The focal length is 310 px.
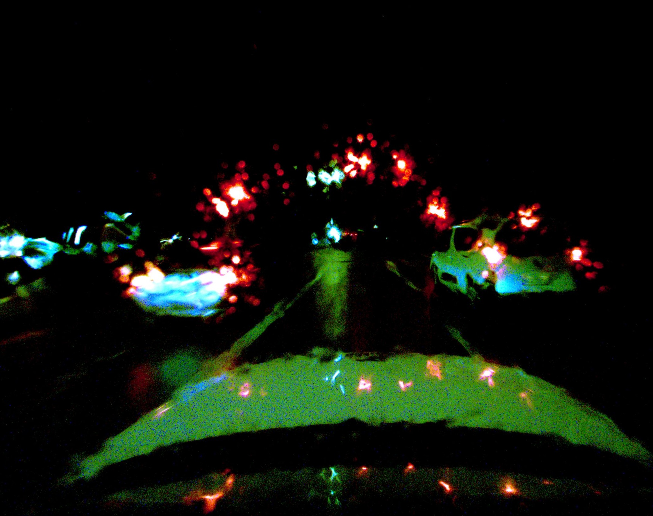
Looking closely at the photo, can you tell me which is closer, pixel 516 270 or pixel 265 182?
pixel 516 270

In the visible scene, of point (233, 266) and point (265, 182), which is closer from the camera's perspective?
point (233, 266)

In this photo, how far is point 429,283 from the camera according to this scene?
356 inches

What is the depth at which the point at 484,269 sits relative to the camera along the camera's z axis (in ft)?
16.4

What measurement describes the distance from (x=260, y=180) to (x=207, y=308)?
837 centimetres

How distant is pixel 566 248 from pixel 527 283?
36.1 inches

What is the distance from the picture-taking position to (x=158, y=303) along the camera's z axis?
5489 mm

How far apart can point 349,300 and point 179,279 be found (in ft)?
11.8

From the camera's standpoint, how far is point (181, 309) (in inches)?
214

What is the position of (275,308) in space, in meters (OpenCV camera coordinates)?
(-1.03, 1.03, 6.83)

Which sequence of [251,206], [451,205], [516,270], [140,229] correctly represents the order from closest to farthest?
[516,270] < [251,206] < [451,205] < [140,229]

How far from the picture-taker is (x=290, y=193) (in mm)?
33784

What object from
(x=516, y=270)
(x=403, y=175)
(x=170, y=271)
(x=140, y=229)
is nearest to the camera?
(x=516, y=270)

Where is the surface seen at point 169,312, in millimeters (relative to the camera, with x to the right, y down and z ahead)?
(-2459, 835, 5386)

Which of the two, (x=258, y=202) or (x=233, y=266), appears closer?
(x=233, y=266)

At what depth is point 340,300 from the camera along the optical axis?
732 cm

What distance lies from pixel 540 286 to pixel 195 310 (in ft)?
18.6

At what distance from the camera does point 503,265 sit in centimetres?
489

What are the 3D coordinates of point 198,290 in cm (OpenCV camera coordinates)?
(-205, 51, 544)

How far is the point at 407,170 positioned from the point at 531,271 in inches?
678

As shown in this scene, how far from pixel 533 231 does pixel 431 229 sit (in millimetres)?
20364

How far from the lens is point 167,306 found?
542 cm

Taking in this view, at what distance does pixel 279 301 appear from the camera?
287 inches
